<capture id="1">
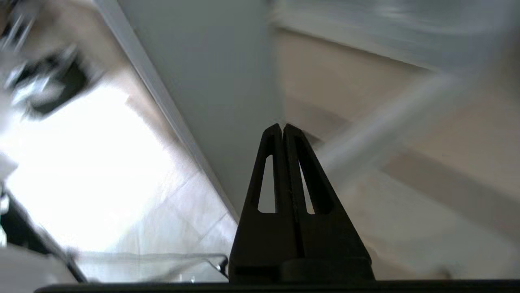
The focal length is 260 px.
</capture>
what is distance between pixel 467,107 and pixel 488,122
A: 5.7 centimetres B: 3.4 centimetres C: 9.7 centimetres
B

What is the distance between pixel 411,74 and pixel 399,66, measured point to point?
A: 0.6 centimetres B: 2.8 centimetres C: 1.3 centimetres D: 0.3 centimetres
B

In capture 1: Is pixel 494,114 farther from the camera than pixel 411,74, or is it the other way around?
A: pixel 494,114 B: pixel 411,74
B

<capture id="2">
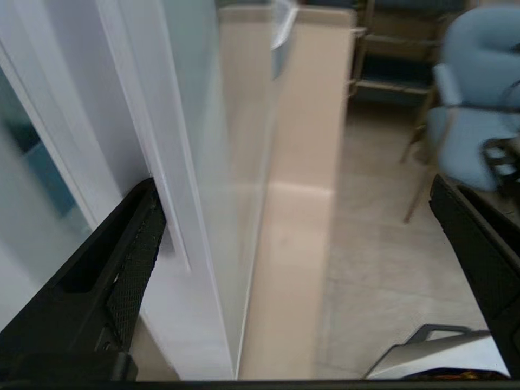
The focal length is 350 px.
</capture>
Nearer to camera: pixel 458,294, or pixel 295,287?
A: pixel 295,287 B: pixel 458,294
A

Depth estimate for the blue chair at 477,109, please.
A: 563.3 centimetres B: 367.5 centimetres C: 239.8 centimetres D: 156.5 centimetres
D

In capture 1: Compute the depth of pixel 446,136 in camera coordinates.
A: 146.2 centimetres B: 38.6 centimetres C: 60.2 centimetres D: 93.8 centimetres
B

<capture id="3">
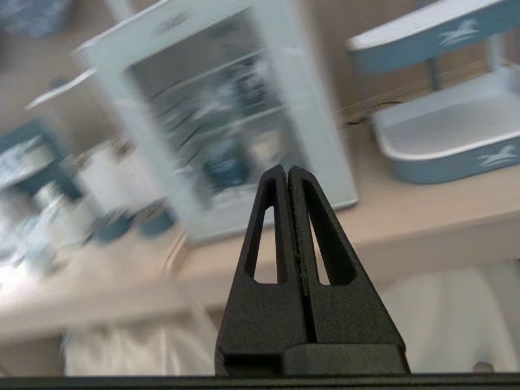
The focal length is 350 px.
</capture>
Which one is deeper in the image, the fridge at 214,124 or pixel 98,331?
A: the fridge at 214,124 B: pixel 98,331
B

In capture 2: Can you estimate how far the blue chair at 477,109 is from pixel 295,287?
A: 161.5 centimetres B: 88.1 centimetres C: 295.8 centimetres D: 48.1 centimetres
A

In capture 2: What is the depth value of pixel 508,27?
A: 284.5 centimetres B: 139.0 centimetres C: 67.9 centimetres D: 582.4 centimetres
B

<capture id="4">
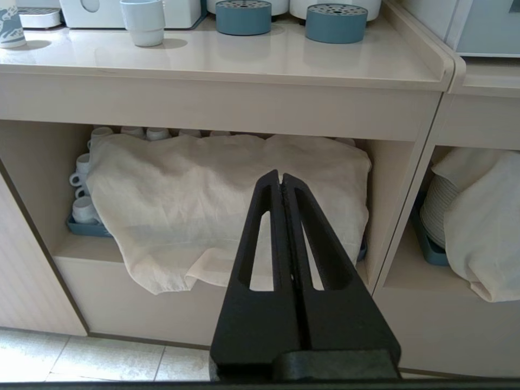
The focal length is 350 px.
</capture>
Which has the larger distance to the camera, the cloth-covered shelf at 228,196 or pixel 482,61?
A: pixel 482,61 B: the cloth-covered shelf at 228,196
B

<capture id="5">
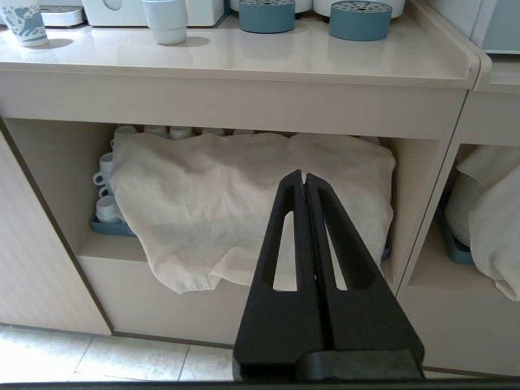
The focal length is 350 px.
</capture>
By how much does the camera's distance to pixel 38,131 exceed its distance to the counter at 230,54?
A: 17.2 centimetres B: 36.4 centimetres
A

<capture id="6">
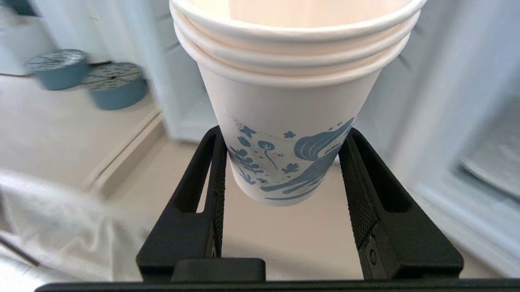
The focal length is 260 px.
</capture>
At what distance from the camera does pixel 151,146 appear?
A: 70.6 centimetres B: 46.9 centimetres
B

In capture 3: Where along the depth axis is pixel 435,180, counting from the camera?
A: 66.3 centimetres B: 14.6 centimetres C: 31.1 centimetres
A

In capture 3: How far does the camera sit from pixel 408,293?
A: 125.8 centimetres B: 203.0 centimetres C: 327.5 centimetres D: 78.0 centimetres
D

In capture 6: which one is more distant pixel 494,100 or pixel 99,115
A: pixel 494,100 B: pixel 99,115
B

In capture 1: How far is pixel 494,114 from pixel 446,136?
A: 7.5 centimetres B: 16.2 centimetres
A

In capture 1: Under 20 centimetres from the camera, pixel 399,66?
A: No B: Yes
A

